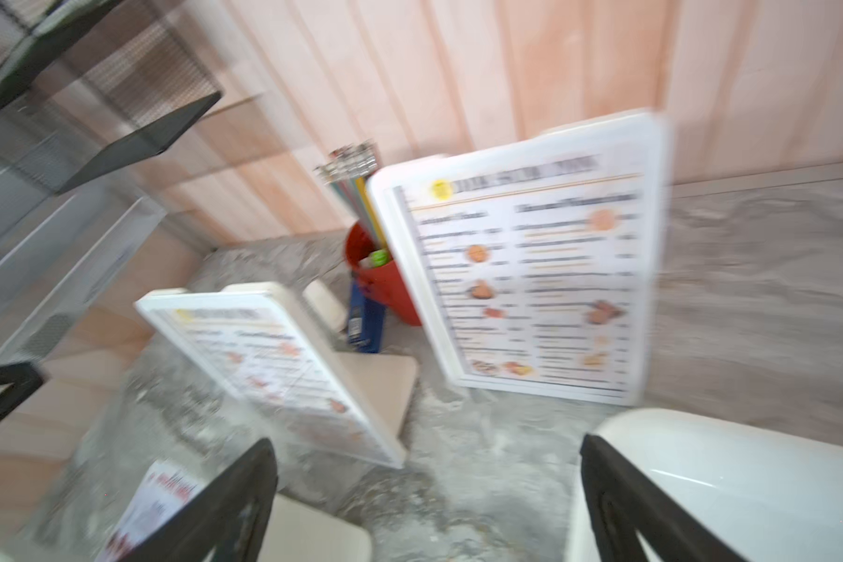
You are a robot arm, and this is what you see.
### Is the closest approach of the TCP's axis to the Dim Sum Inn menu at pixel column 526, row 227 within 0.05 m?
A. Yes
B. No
B.

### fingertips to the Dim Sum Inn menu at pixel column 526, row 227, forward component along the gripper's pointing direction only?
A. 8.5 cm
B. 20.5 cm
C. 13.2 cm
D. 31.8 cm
C.

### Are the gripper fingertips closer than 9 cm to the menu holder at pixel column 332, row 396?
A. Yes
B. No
B.

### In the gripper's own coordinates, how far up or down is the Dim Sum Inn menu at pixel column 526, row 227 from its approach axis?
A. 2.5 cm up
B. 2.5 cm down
A.

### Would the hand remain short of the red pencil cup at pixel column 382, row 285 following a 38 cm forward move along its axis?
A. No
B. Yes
A.

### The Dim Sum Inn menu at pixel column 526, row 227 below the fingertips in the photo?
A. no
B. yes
A.

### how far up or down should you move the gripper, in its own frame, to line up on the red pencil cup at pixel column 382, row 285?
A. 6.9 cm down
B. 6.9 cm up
A.

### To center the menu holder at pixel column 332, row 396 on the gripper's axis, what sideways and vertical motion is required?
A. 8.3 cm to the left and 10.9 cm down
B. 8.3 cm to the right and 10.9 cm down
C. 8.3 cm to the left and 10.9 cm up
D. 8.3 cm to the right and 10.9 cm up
A.

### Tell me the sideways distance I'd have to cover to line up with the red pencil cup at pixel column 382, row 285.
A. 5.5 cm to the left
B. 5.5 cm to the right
A.

